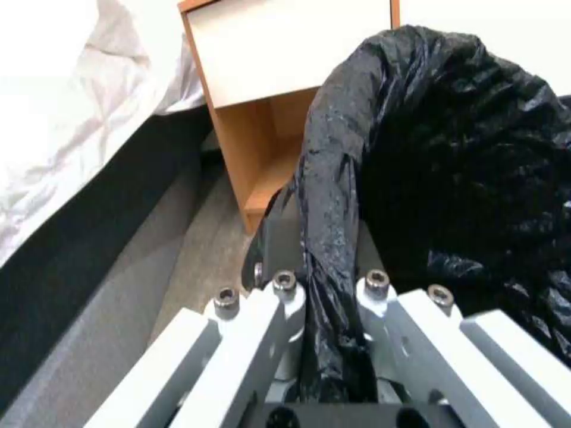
Does the point at (282, 80) fall at a range of less than 50 inches from the camera? Answer yes or no.
Answer:
Yes.
Depth estimate for the point at (76, 233), please. A rough figure will do.
Answer:
Approximately 18 inches.
Of the point at (266, 93) and the point at (412, 255), which is a longer way from the camera?
Answer:
The point at (266, 93) is deeper.
depth of the point at (263, 87)
A rough figure will do.
Answer:
It's 23 inches away.
which is nearer, the point at (271, 270) or the point at (132, 405)
Answer:
The point at (132, 405) is closest.
Quick check: how far is the point at (76, 233) from the point at (282, 80)? A rough figure will do.
Answer:
About 16 inches, straight-line.
